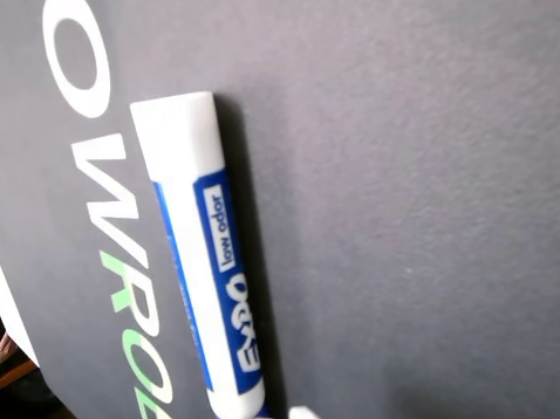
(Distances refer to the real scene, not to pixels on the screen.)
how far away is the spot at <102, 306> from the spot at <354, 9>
About 17.6 cm
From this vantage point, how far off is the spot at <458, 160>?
About 6.8 cm
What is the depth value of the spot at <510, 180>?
About 6.4 cm
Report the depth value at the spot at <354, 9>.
About 7.1 cm
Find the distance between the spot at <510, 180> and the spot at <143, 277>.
About 13.0 cm
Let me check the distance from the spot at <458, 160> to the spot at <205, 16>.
About 6.2 cm
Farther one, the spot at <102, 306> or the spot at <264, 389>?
The spot at <102, 306>
